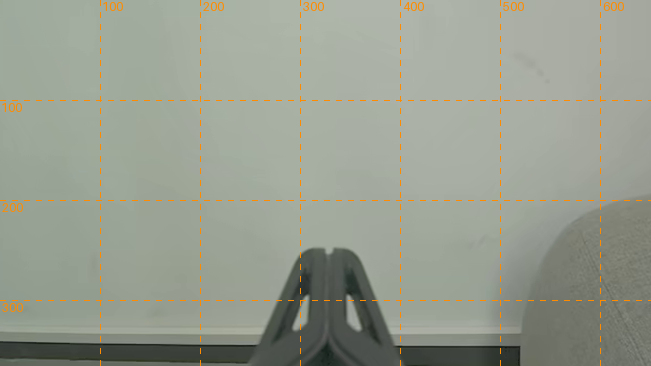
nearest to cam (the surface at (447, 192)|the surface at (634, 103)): the surface at (634, 103)
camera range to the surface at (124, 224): 74.0 centimetres
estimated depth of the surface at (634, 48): 52.6 centimetres
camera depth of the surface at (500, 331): 69.6 centimetres
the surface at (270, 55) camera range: 59.9 centimetres
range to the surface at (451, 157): 61.1 centimetres
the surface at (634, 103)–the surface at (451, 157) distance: 20.1 centimetres
